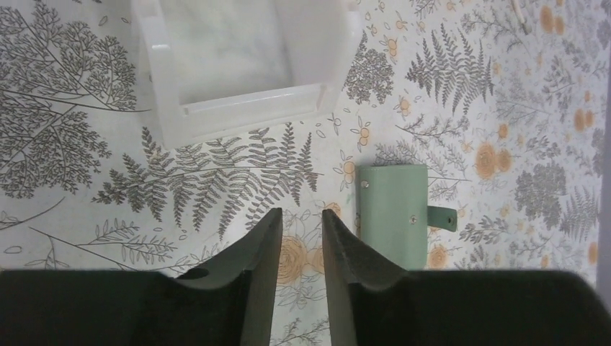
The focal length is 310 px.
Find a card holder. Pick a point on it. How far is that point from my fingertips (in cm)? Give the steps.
Where the fingertips would meet: at (302, 215), depth ≈ 14.9 cm
Card holder: at (393, 216), depth ≈ 28.2 cm
Ahead = object depth - fingertip depth = 28.2 - 14.9 = 13.3 cm
Right of the fingertips ≈ 8.1 cm
Down from the fingertips ≈ 1.8 cm
Total distance = √(ahead² + right² + down²) = √(13.3² + 8.1² + 1.8²) = 15.7 cm
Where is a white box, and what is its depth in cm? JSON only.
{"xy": [252, 104], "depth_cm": 18.4}
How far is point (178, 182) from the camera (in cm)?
20.8
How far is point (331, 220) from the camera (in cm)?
12.7
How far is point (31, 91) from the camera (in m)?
0.169
